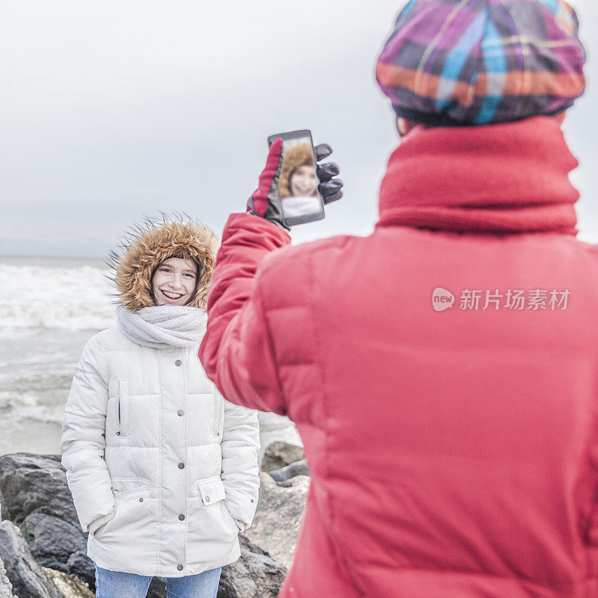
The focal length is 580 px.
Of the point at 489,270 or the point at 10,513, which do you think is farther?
the point at 10,513

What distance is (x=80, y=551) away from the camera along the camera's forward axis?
3719mm

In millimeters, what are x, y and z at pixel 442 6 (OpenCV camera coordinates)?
(246, -504, 997)

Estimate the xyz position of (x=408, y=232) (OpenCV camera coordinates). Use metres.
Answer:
(0.20, -0.12, 1.03)

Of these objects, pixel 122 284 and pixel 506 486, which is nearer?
pixel 506 486

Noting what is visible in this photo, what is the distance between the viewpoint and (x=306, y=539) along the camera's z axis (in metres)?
1.17

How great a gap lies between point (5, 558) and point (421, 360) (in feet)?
9.53

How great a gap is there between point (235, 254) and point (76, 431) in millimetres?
1611

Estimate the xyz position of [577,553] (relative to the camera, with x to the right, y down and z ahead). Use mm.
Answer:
(478, 437, 995)

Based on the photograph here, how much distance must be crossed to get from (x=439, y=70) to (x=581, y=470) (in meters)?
0.71

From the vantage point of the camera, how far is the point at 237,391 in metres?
1.20

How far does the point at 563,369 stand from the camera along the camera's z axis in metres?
0.95

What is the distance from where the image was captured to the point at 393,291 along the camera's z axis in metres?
1.00

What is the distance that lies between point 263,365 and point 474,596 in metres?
0.55

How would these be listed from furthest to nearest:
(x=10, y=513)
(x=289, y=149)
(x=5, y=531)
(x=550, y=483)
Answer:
(x=10, y=513) > (x=5, y=531) > (x=289, y=149) > (x=550, y=483)

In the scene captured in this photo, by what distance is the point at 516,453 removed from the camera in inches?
38.1

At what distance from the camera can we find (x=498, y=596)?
1.00 metres

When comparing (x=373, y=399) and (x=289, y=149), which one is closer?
(x=373, y=399)

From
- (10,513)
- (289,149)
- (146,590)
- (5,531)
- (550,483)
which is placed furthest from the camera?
(10,513)

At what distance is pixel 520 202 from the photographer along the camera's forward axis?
983 millimetres

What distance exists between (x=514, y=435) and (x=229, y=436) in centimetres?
191

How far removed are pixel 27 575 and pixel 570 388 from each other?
2.98 m

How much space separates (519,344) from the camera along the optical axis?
97 centimetres
